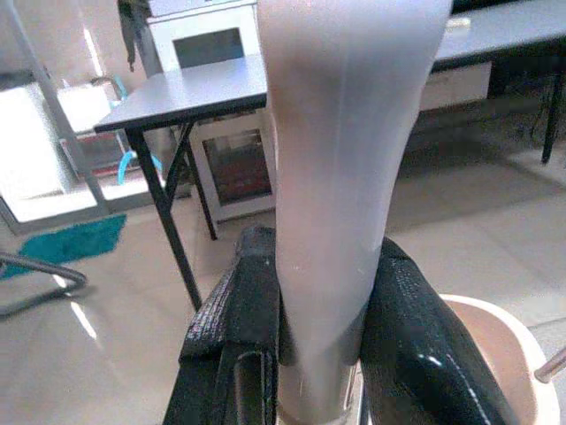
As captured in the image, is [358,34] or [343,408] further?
[343,408]

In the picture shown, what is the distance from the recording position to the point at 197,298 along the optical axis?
890 millimetres

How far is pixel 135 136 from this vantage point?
28.06 inches

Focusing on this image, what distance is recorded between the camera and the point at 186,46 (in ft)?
3.655

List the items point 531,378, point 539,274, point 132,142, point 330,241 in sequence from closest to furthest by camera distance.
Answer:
point 330,241, point 531,378, point 132,142, point 539,274

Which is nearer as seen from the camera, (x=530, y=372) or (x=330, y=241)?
(x=330, y=241)

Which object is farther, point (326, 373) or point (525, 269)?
point (525, 269)

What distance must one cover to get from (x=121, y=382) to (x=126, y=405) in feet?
0.235

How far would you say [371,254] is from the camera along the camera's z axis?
0.213ft

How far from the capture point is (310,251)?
0.203ft

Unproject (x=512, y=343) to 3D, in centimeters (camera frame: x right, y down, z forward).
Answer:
(31.2, 18.1, 49.0)

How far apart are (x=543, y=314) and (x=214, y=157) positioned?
1.094 m

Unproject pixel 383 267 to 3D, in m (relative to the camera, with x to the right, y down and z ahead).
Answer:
(0.021, 0.012, 0.078)

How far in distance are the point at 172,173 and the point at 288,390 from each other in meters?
0.833

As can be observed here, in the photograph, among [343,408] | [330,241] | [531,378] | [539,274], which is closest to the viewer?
[330,241]

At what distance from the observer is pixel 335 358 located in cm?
7.6

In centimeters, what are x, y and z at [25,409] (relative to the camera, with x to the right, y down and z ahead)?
(-65.4, 49.3, 89.4)

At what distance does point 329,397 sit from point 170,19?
1.217 meters

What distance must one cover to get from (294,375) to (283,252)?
30 millimetres

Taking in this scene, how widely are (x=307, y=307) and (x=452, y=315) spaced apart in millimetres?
27

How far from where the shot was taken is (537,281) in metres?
0.960

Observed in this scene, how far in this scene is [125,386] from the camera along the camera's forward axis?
0.903 meters

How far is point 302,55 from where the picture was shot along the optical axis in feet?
0.218
